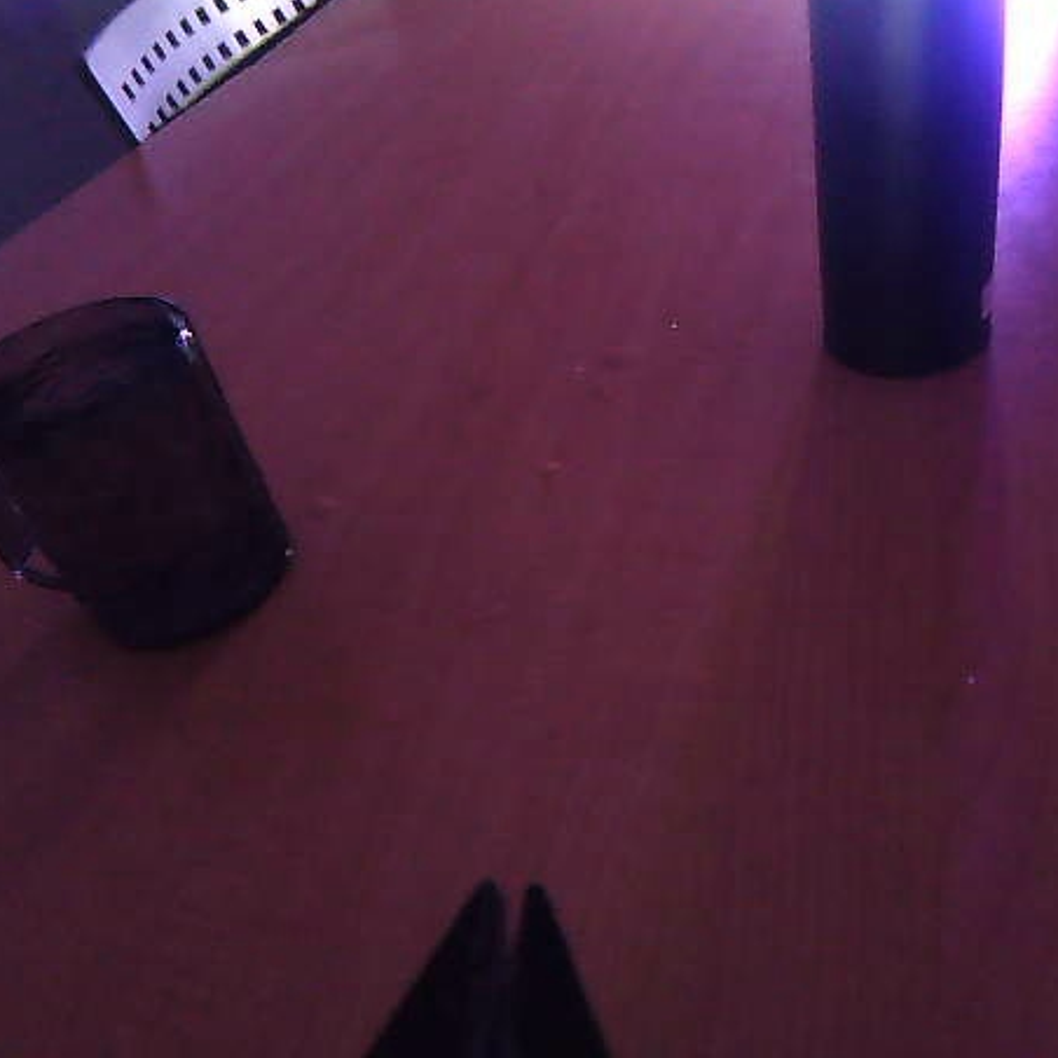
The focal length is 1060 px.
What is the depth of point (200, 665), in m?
0.374
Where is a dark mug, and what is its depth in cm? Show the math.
Position in the image: (120, 473)
Opposite edges: (7, 335), (243, 617)
Size in the image = sqrt((243 - 7)^2 + (617 - 335)^2) = 368 px
True size ≈ 12.5 cm
Distance from the camera = focal length * true size / size in the image = 1060 * 12.5 / 368 = 36.0 cm
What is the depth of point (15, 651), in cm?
40.0
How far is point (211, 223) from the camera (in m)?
0.696
